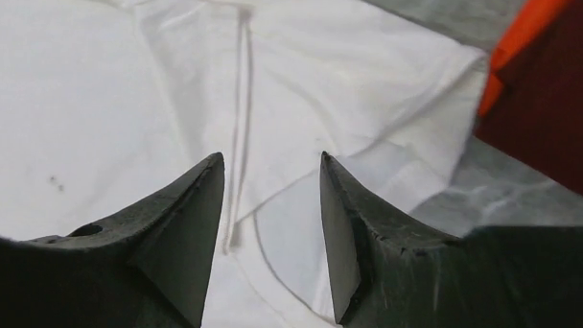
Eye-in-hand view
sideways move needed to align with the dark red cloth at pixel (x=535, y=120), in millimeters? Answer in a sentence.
Lining my fingers up with the dark red cloth takes a sideways move of 142 mm to the right.

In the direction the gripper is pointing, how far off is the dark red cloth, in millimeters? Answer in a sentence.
Along the tool axis, the dark red cloth sits beyond the tool tip by 48 mm.

